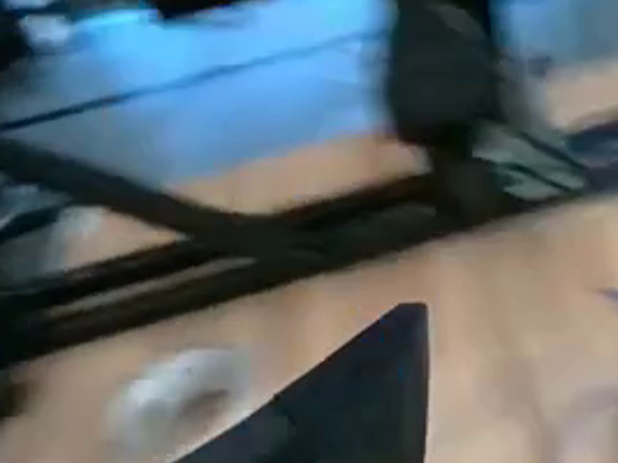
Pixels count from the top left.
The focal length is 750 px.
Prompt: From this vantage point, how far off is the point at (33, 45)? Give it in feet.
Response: 10.3 ft

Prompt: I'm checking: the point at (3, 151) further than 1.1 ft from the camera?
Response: yes

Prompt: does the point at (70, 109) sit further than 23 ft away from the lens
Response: no

